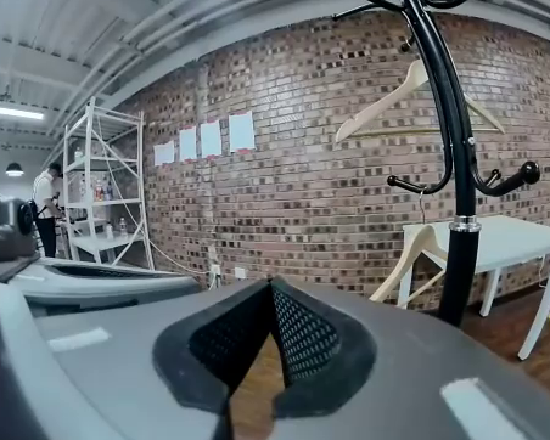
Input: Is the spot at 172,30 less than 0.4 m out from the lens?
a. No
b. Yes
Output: a. No
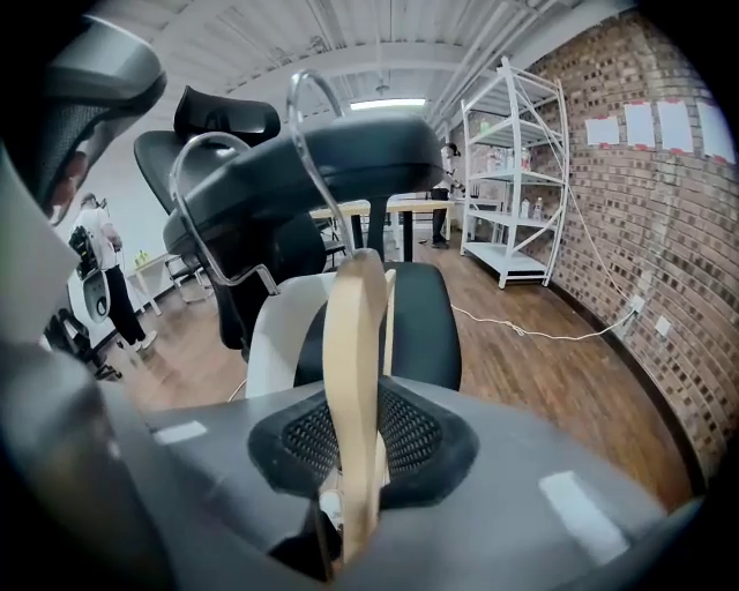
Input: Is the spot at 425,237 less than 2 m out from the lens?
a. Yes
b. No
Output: b. No
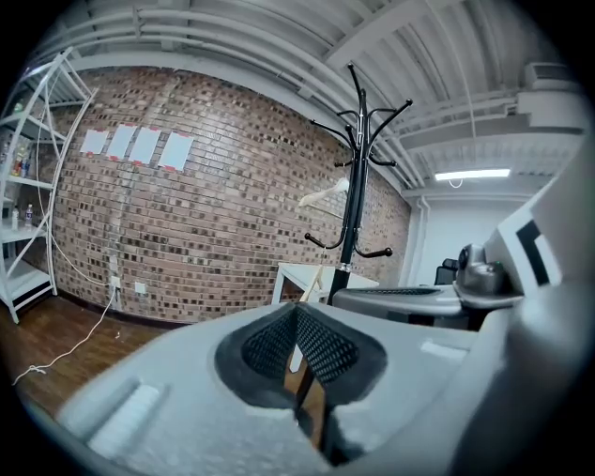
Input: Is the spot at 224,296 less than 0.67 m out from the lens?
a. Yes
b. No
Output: b. No
